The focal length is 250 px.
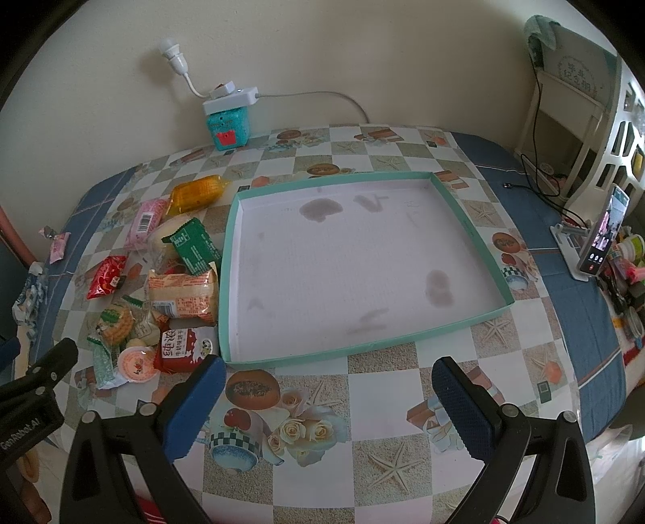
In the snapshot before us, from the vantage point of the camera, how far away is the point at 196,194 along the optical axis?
0.312 metres

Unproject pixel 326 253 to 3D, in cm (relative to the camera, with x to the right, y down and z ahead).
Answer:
(-0.1, -3.5, 27.9)

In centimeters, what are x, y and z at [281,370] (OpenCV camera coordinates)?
(-4.2, 7.8, 21.3)

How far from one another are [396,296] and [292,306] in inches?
4.14

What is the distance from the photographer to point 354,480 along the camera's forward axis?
155 millimetres

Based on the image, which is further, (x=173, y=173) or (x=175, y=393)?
(x=173, y=173)

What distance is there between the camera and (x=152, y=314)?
226 mm

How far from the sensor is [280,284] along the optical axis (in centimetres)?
25.9

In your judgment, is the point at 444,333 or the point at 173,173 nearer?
the point at 444,333

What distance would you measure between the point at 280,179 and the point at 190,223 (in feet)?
0.556

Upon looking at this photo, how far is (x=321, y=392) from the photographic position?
0.201 metres

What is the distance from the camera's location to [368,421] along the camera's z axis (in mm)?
185

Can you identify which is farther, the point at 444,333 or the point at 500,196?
the point at 500,196

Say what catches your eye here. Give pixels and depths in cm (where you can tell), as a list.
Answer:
- pink jelly cup (137, 365): 18.9 cm
- shallow teal-rimmed tray (361, 346): 19.2 cm
- stand (570, 255)
- red-white carton (184, 349): 19.9 cm
- tan bread pack (184, 296): 21.1 cm

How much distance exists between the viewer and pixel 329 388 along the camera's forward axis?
20.3cm

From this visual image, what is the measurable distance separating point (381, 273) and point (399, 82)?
461 millimetres

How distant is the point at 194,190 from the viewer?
30.8 centimetres

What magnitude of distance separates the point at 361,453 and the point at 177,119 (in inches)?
27.74
